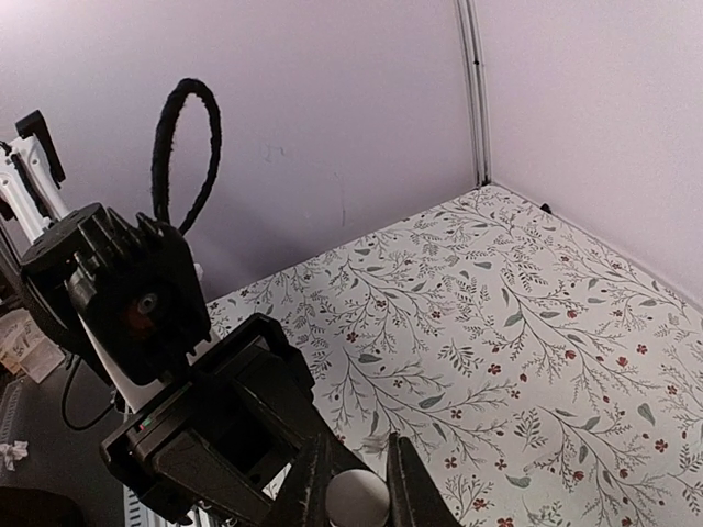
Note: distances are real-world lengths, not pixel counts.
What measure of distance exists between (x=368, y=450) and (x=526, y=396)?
387 mm

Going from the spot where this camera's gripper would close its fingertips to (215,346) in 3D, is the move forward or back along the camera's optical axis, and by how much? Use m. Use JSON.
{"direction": "forward", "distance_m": 0.063}

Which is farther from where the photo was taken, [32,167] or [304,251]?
[304,251]

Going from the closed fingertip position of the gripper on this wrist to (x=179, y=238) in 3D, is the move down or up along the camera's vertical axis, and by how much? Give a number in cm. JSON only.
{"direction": "up", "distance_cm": 5.8}

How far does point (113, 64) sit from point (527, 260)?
762 millimetres

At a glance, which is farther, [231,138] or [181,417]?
[231,138]

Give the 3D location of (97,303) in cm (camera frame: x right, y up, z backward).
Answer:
(-6.2, -1.0, -7.6)

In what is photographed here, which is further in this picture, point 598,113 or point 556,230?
point 556,230

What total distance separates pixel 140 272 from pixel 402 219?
78.0 centimetres

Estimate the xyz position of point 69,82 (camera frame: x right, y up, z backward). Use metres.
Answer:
(-0.468, 0.295, -0.447)

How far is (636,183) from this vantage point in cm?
47.1

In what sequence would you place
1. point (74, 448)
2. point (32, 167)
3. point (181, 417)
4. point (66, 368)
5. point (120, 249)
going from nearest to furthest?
point (120, 249), point (181, 417), point (32, 167), point (74, 448), point (66, 368)

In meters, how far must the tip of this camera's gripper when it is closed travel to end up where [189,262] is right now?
0.07

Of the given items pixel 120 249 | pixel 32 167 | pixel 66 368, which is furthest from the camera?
pixel 66 368

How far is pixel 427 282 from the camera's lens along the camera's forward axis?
1.953 ft

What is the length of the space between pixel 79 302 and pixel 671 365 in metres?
0.57

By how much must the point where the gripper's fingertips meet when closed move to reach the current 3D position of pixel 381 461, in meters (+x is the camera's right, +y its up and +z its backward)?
(0.030, -0.167, -0.277)

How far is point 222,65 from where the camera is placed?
1.787ft

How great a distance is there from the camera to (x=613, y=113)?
1.506 ft

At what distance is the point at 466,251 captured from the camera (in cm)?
63.6

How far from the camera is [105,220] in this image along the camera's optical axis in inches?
3.44

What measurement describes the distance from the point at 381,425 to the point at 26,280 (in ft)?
1.26

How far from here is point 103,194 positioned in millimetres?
561

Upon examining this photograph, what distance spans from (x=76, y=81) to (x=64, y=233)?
0.51 metres

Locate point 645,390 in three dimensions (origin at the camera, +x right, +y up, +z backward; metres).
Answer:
(0.356, -0.157, -0.341)

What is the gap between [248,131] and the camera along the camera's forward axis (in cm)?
62.0

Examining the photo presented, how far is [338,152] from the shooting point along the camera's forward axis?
70.5 cm
